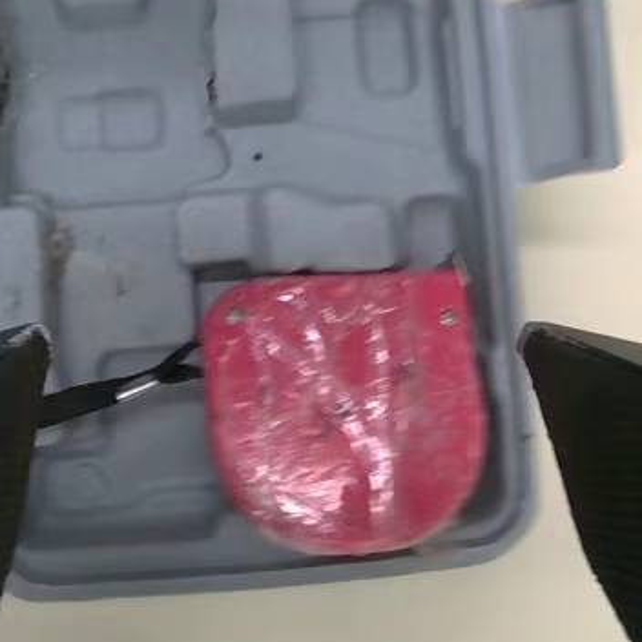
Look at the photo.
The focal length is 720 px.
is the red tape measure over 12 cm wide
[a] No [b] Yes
a

